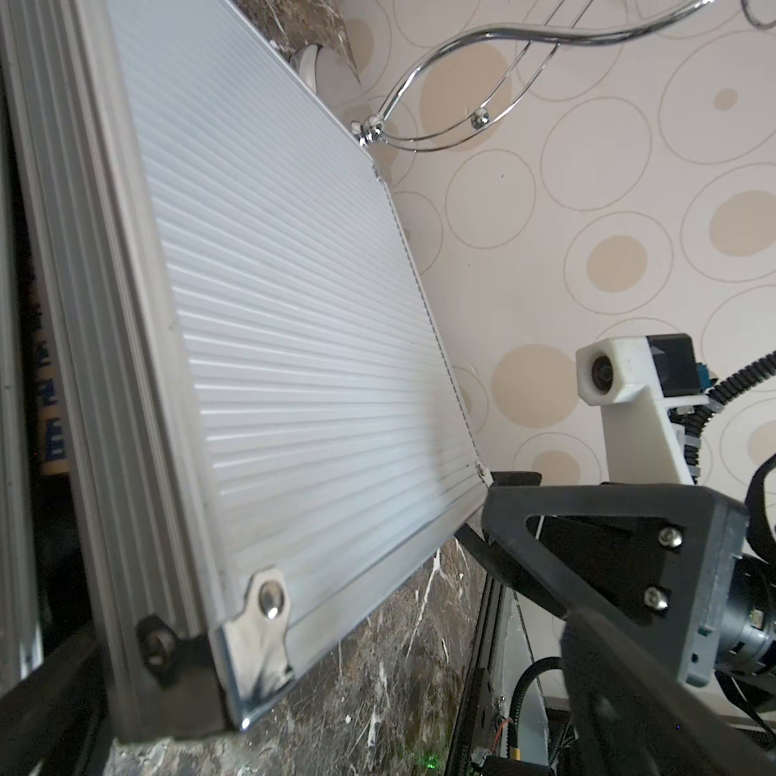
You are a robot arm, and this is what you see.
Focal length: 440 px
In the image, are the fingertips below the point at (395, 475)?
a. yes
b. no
a
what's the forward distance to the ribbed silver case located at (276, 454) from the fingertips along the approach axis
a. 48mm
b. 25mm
b
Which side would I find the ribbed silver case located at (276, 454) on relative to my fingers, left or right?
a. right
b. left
b
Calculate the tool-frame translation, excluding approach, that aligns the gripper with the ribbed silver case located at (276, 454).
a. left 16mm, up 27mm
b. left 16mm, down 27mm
a
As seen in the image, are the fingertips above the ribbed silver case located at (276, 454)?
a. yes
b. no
b
